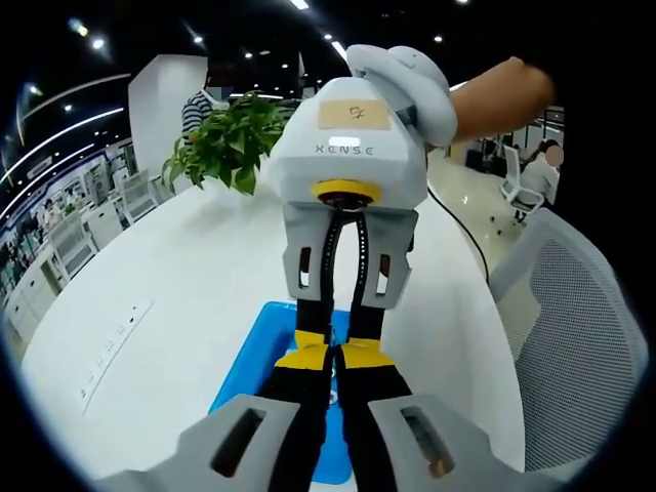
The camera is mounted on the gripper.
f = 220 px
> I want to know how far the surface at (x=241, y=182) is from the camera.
19.8in
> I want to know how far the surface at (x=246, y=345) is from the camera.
7.2in
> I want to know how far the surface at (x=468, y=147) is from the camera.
152.3in
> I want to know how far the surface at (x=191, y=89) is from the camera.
81.6in
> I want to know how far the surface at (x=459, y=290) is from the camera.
11.4in
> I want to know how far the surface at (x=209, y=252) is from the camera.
16.6in
